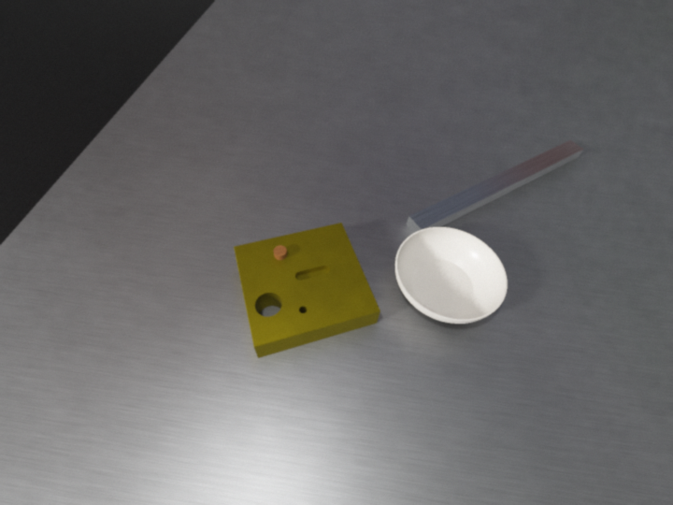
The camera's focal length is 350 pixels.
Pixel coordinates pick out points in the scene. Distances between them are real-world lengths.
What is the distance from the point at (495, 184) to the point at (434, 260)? 0.126 metres.
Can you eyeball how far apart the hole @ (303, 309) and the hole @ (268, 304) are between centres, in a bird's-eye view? 0.028 metres.
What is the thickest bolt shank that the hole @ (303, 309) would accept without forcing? 0.006 metres.
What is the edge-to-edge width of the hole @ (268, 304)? 0.021 metres.
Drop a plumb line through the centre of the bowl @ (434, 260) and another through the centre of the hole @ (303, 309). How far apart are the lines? 0.129 metres.
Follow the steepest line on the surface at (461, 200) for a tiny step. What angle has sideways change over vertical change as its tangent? 90 deg.
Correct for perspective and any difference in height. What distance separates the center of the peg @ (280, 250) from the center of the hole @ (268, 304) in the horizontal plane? 0.048 metres.
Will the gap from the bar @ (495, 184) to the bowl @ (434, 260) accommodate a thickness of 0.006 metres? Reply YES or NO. YES.
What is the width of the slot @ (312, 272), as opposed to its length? 0.009 metres.
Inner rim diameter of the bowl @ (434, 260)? 0.092 metres.
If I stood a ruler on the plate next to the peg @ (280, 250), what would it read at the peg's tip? 0.006 metres.
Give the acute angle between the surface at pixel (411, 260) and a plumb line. 50 deg.
